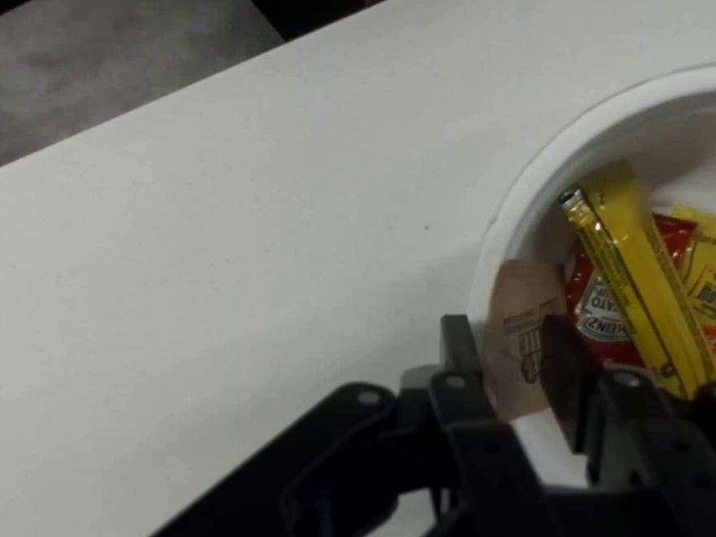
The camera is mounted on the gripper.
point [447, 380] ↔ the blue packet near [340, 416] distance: blue packet not found
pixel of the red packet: [602, 308]
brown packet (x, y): [515, 344]
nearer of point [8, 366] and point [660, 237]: point [660, 237]
